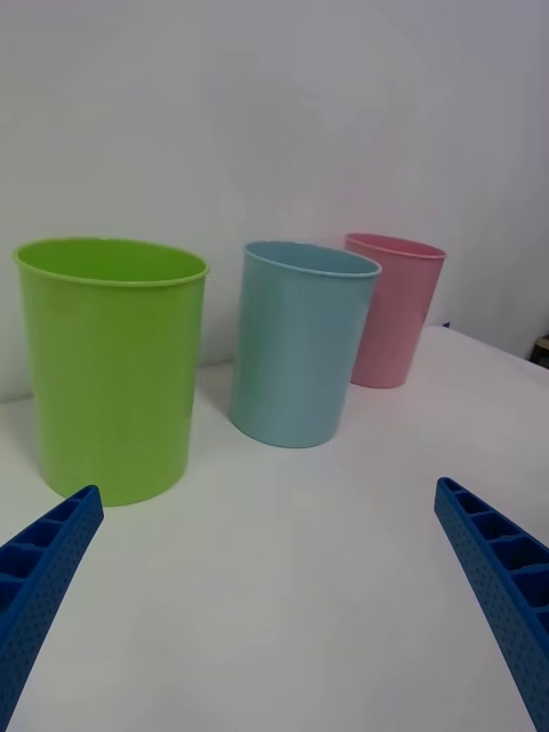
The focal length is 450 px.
If I'm looking through this camera, how far away is the surface at (48, 642)? Measure in centimetres. No need to be exact. Reply in plain English. Answer: Roughly 29cm from the viewpoint.
what's the real distance the surface at (56, 397) to the surface at (403, 434)
Measure in centimetres. No need to be exact. Reply in plain English. Answer: I'd say 41cm.
Which of the surface at (339, 476) or the surface at (153, 344) is the shorter distance from the camera? Reply in plain English. Answer: The surface at (153, 344), it seems.
Find out if the surface at (108, 487) is farther than 90cm from the camera
Answer yes or no. Answer: No
The surface at (165, 536) or the surface at (403, 434): which one is farther away from the camera? Reply in plain English. Answer: The surface at (403, 434) lies farther out.
How far is the surface at (56, 397) from where the picture was taken? Measure in centimetres. No need to be exact. Reply in plain English. Answer: 37cm.
distance the surface at (153, 344) and the surface at (339, 476)
Measure in centimetres. No need to be exact. Reply in plain English. Answer: Looks like 25cm.
